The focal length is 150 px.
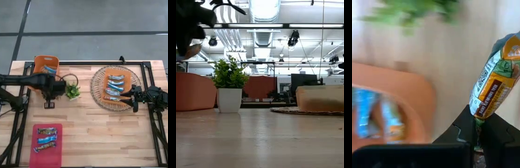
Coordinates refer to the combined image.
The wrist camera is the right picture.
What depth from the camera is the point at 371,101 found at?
30.0 centimetres

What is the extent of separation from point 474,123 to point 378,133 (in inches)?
11.95

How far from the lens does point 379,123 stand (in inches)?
12.95

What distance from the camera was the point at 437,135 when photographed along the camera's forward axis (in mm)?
306

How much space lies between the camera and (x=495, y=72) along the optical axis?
2.67 inches

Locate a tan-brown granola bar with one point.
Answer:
[502,76]

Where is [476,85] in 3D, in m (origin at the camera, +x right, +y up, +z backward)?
(0.022, -0.001, -0.079)

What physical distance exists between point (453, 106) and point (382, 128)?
15.6cm

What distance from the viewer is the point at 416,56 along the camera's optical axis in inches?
10.51

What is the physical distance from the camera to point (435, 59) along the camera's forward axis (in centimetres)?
25.9

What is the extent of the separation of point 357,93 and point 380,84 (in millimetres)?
137

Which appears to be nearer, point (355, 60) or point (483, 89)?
point (483, 89)

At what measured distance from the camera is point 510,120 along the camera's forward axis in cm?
25.7

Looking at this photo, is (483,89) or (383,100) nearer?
(483,89)

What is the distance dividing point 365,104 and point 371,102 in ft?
0.033

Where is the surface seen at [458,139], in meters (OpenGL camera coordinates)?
(0.009, -0.022, -0.059)

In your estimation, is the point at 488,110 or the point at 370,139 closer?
the point at 488,110

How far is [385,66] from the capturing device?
28.8 cm
